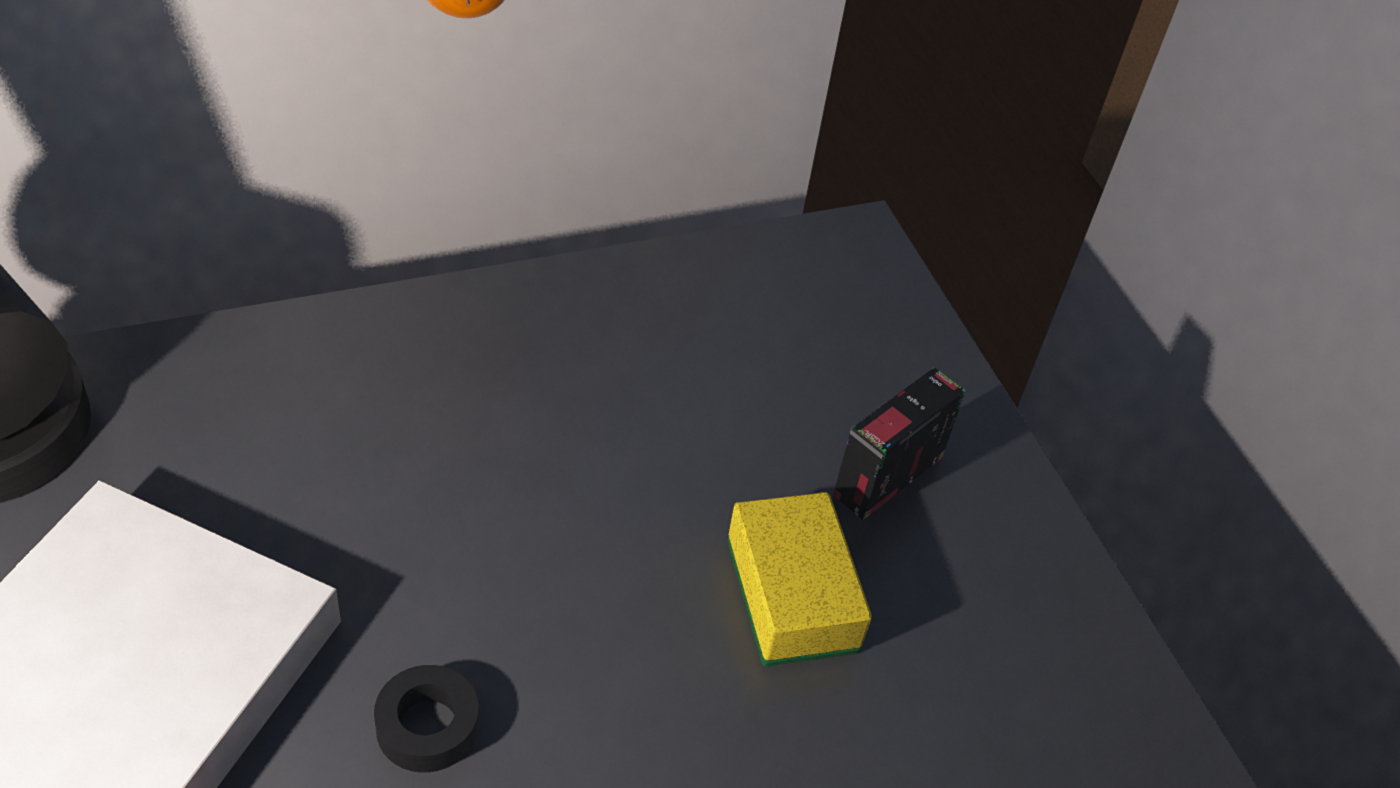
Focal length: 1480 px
### is pixel (1259, 567) nearer to camera compared to the box located at (898, 442)
a) No
b) Yes
a

### Report the point-to-point distance between the sponge located at (797, 579) and the box located at (898, 442).
a) 4.4 in
b) 2.2 in
a

### Which one's further back, pixel (197, 680) or pixel (933, 162)?
a) pixel (197, 680)
b) pixel (933, 162)
b

### Could you work out the distance between pixel (933, 162) and pixel (411, 126)?
a) 24.2 in
b) 46.9 in
b

